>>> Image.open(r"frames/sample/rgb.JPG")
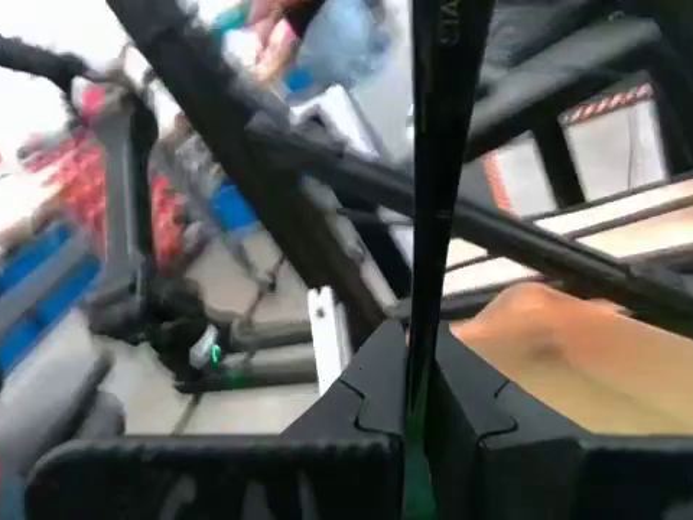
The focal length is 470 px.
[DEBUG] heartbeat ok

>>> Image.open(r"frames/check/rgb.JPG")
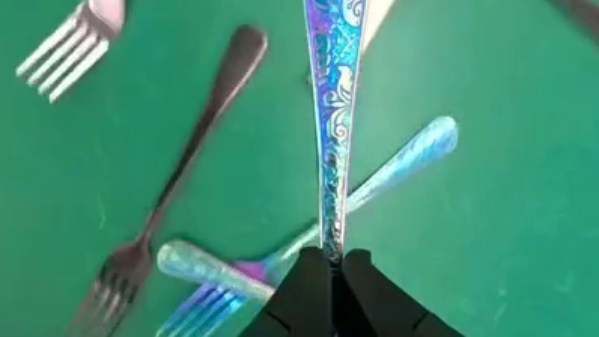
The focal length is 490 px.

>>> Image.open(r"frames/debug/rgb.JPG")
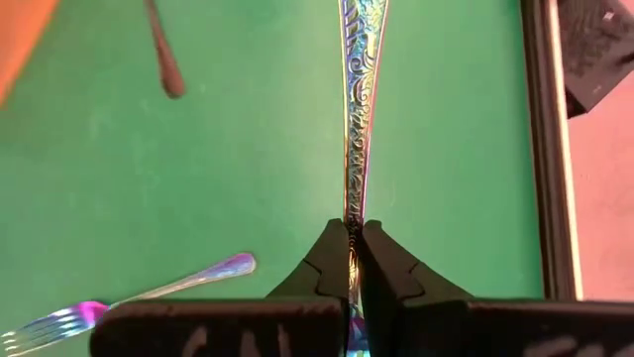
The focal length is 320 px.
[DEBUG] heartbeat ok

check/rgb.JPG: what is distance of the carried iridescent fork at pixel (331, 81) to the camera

9.9 cm

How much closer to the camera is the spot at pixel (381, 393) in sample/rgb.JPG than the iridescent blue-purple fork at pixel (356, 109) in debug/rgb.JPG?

2.2 cm

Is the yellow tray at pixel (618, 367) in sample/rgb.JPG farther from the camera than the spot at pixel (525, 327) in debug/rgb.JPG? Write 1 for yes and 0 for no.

1

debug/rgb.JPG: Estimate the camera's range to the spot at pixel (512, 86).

35.8 cm

